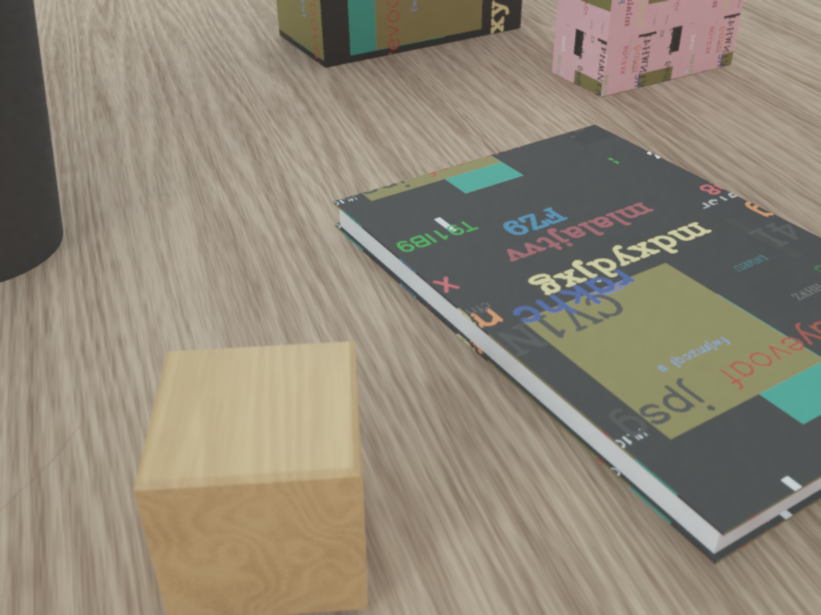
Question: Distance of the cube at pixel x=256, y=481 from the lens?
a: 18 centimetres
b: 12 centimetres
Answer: a

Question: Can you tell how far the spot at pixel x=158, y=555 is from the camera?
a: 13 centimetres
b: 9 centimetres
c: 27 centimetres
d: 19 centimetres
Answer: d

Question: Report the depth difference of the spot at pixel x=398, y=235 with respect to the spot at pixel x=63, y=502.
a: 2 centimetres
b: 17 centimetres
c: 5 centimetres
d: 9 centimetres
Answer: d

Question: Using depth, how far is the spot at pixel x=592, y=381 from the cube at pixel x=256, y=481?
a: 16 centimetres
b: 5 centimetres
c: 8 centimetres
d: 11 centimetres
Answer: d

